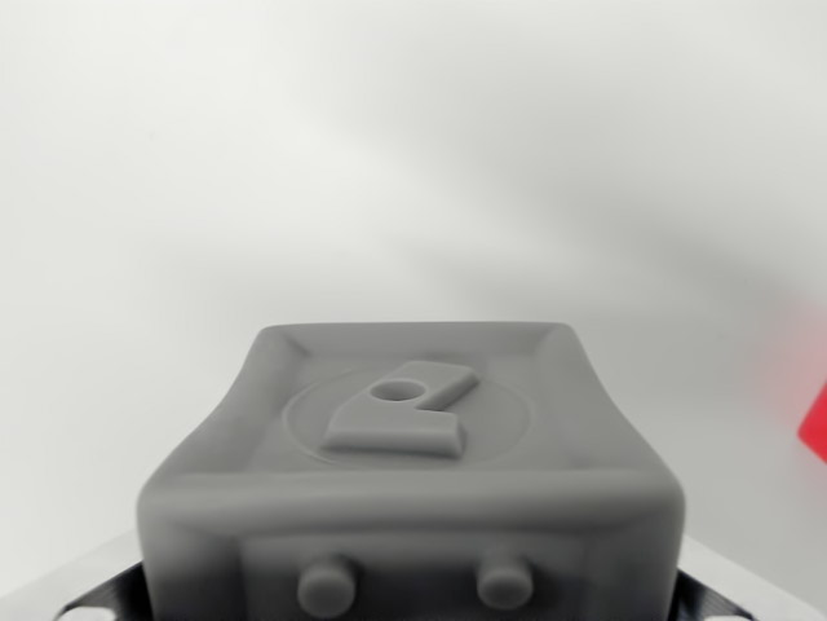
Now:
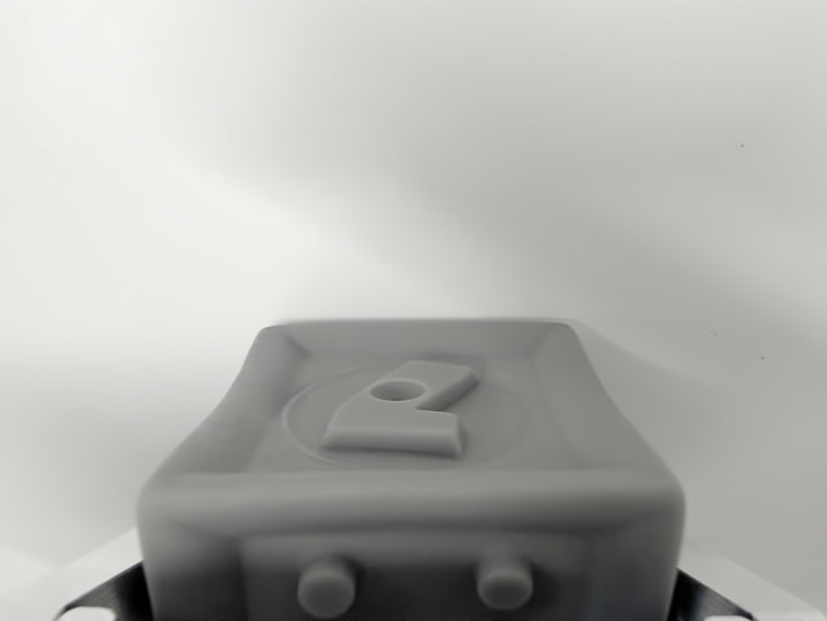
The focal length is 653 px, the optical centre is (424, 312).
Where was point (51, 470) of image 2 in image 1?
[218, 317]
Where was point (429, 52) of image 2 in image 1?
[427, 91]
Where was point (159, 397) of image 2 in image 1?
[281, 275]
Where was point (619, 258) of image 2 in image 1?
[526, 198]
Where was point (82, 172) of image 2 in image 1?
[247, 152]
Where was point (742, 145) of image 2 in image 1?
[587, 139]
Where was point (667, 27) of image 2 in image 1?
[546, 79]
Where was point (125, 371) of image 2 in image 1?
[263, 261]
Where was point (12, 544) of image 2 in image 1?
[193, 362]
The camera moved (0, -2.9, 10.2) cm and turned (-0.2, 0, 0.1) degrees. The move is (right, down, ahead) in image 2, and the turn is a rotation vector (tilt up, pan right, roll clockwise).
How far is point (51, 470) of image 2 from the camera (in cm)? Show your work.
In image 1: (218, 317)
Lens distortion: small
Corrected for the turn = (218, 317) rotated by (0.2, 0, -0.1) degrees = (218, 315)
Parallax in x = 218 − 51 = 167 px
Pixels from centre = 218 − 424 = -206 px
Depth = (focal length × move right − pixels from centre × move ahead) ÷ parallax = (653 × 0 − (-206) × 10.2) ÷ 167 = (0 − (-2101.2)) ÷ 167 = 2101.2 ÷ 167 = 12.6 cm
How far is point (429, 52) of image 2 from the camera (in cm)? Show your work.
In image 1: (427, 91)
Lens distortion: small
Corrected for the turn = (427, 91) rotated by (0.2, 0, -0.1) degrees = (427, 88)
Parallax in y = 88 − 52 = 36 px
Pixels from centre = 88 − 312 = -224 px
Depth = (focal length × move down − pixels from centre × move ahead) ÷ parallax = (653 × (-2.9) − (-224) × 10.2) ÷ 36 = (-1893.7 − (-2284.8)) ÷ 36 = 391.1 ÷ 36 = 10.9 cm
